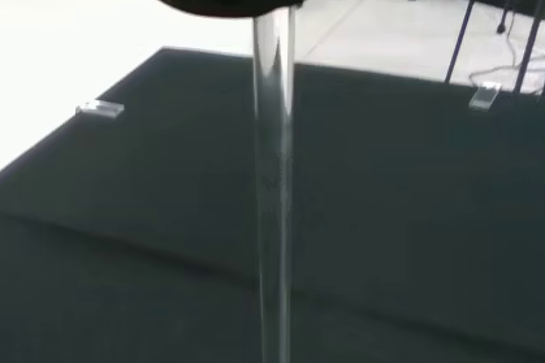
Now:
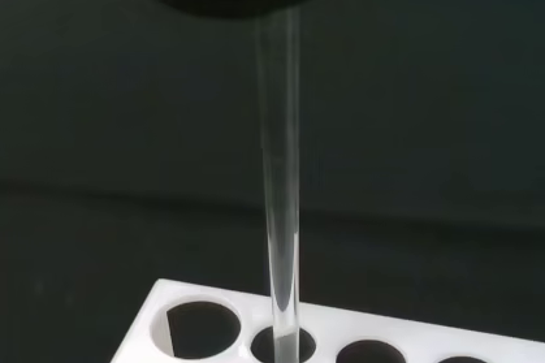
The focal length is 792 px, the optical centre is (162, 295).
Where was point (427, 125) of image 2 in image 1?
out of view
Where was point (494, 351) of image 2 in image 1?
out of view
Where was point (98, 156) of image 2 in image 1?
[376, 271]
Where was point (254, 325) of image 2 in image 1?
out of view
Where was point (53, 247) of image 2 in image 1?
[340, 362]
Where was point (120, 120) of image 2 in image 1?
[395, 235]
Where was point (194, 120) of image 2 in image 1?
[474, 246]
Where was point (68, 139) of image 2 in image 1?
[344, 248]
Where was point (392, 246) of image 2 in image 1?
out of view
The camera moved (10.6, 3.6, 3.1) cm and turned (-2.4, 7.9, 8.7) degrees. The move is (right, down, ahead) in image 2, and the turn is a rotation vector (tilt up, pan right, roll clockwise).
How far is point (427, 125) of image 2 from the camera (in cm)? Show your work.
In image 1: out of view, so can't triangulate
Depth ~ 50.2 cm
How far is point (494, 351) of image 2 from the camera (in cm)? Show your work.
In image 1: out of view, so can't triangulate
Depth ~ 25.1 cm
